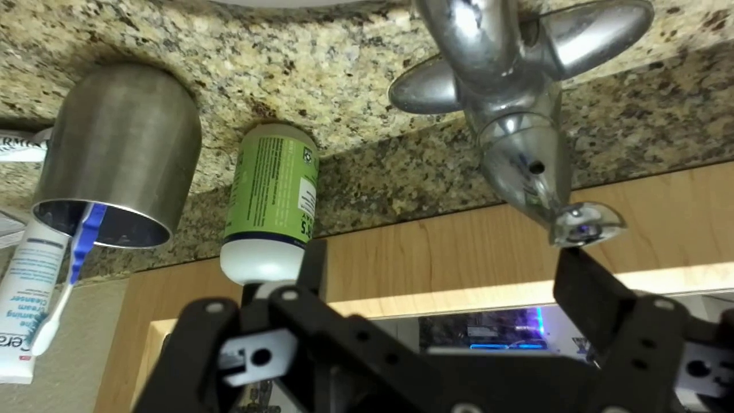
Compute the position of the faucet relative to the camera in meters. Axis convention: x right, y down, z forward.
[0.060, -0.064, 0.190]
Report x, y, z in meters for the metal cup, relative to the camera, with axes x right, y down, z forward.
[-0.143, -0.042, 0.251]
